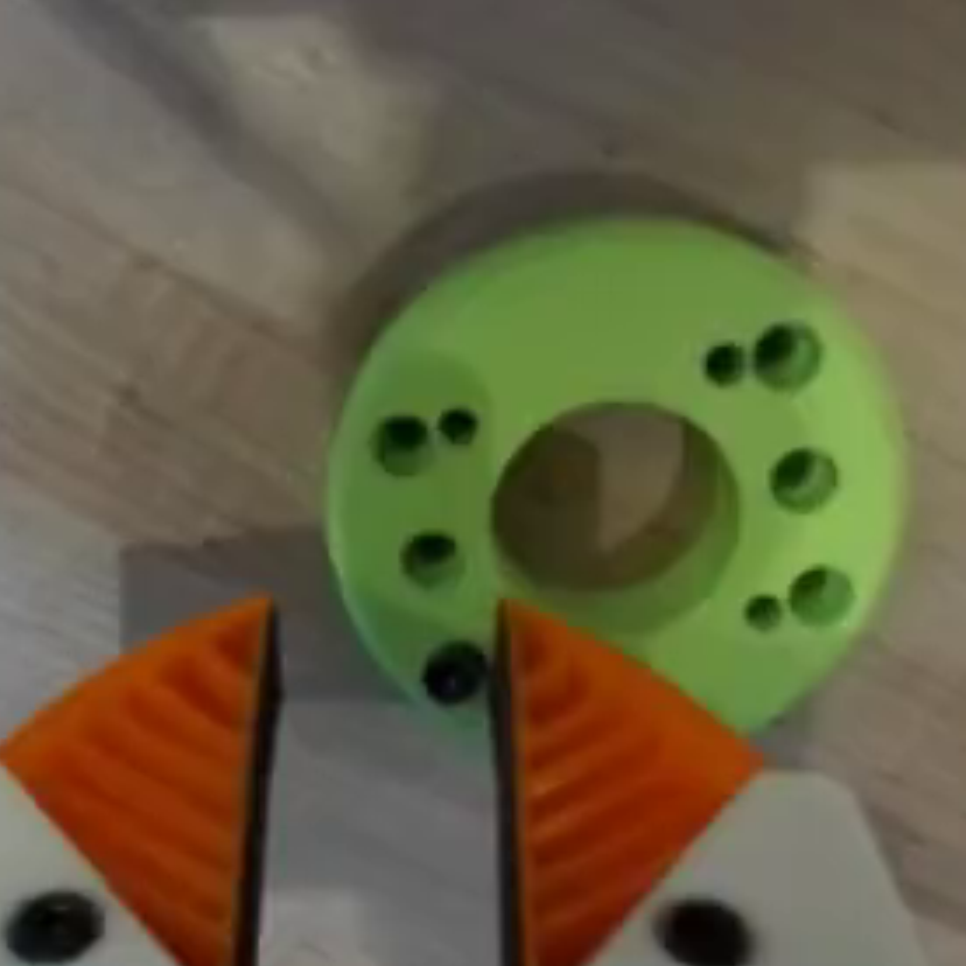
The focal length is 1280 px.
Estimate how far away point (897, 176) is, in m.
0.195
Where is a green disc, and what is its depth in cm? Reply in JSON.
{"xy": [642, 313], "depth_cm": 18.4}
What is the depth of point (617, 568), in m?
0.217
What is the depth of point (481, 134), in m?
0.195
